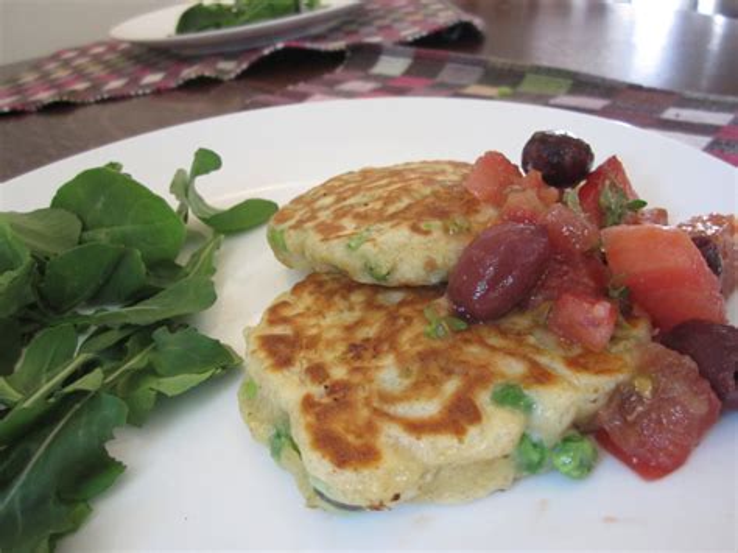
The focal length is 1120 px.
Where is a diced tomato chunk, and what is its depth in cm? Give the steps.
Pixel: (657, 413)
Opposite edges: (628, 464), (690, 359)
Size in the image = sqrt((690 - 628)^2 + (464 - 359)^2) = 122 px
Real size: about 2.5 cm
Distance from the camera = focal length * real size / size in the image = 1120 * 2.5 / 122 = 23.0 cm
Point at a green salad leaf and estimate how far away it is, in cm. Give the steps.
Pixel: (122, 214)
Opposite edges: (64, 184), (182, 243)
Size in the image = sqrt((182 - 64)^2 + (243 - 184)^2) = 132 px
Real size: about 3.5 cm
Distance from the camera = focal length * real size / size in the image = 1120 * 3.5 / 132 = 29.7 cm
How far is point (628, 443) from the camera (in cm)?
22.7
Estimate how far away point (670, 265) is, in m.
0.24
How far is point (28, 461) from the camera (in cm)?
23.1
